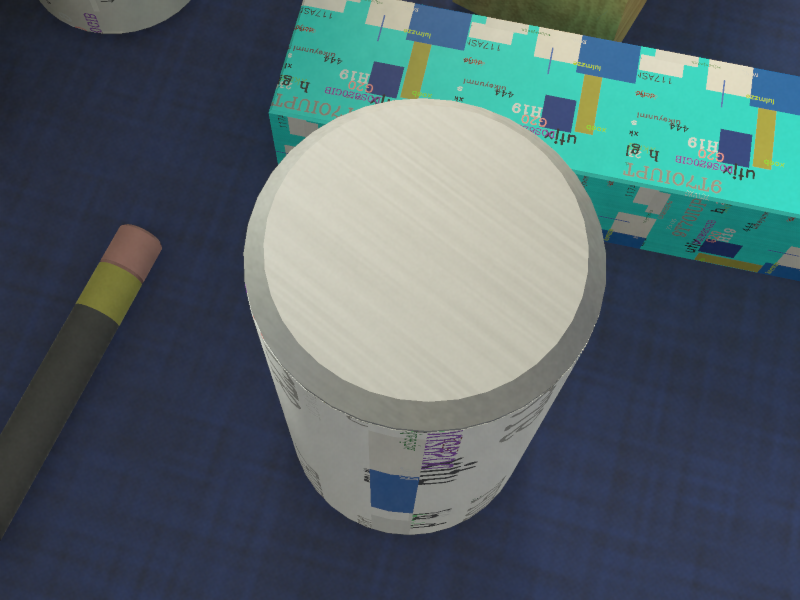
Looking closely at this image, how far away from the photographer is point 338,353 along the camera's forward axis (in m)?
0.175

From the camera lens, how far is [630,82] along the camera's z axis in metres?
0.294

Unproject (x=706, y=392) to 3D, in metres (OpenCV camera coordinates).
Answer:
(0.090, 0.027, 0.301)

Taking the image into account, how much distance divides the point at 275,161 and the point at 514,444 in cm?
15.1

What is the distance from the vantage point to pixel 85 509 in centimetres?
28.5

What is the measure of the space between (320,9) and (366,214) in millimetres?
137

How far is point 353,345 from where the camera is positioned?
175 millimetres

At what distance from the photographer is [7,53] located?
0.339m

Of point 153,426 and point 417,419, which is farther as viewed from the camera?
point 153,426

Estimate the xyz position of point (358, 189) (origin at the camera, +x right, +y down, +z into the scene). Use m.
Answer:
(-0.008, -0.020, 0.186)

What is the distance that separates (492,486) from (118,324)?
0.397ft

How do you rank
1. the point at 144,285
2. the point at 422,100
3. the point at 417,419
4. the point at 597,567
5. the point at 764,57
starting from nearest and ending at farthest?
the point at 417,419
the point at 422,100
the point at 597,567
the point at 144,285
the point at 764,57

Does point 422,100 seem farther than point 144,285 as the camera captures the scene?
No

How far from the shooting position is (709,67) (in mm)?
297

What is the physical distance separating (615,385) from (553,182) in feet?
0.419

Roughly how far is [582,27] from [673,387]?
4.61 inches

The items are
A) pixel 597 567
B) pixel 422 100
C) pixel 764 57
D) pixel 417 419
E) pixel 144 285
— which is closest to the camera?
pixel 417 419

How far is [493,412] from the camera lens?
175mm

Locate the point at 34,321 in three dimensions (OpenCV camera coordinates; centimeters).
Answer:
(-10.9, 0.6, 30.5)

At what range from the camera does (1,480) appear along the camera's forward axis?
274 millimetres

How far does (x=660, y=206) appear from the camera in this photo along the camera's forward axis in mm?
290

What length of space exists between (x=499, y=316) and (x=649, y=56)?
151mm

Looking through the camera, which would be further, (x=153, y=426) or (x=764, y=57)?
(x=764, y=57)
